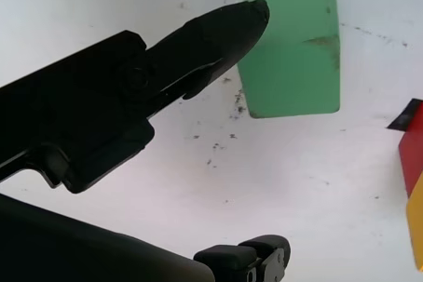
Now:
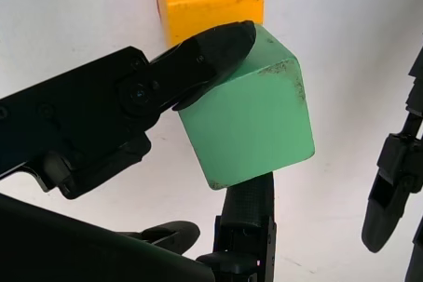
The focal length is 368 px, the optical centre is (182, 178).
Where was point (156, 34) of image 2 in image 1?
[386, 162]
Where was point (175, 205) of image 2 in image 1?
[335, 269]
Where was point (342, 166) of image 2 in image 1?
out of view
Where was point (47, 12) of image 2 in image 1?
[287, 133]
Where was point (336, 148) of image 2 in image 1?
out of view
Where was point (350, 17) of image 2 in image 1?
out of view
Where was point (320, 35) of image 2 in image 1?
out of view
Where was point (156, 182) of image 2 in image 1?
[325, 252]
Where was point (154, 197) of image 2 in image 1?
[317, 260]
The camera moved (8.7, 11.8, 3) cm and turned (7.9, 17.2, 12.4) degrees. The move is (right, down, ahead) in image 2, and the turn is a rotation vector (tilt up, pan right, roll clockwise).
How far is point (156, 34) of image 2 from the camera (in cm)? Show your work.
Match in image 1: (386, 162)
Lens distortion: small
With the camera's turn undone = (386, 162) rotated by (-7.9, -17.2, -12.4) degrees = (257, 184)
Disparity in y = 184 - 34 = 150 px
Pixels from centre = 184 - 178 = 6 px
Depth = (focal length · move down - pixels from centre · move ahead) / disparity = (368 · 11.8 - 6 · 3) / 150 = (4342.4 - 18) / 150 = 4324.4 / 150 = 28.8 cm
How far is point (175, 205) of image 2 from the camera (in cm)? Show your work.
Match in image 1: (335, 269)
Lens distortion: small
With the camera's turn undone = (335, 269) rotated by (-7.9, -17.2, -12.4) degrees = (241, 293)
Disparity in y = 293 - 205 = 88 px
Pixels from centre = 293 - 178 = 115 px
Depth = (focal length · move down - pixels from centre · move ahead) / disparity = (368 · 11.8 - 115 · 3) / 88 = (4342.4 - 345) / 88 = 3997.4 / 88 = 45.4 cm
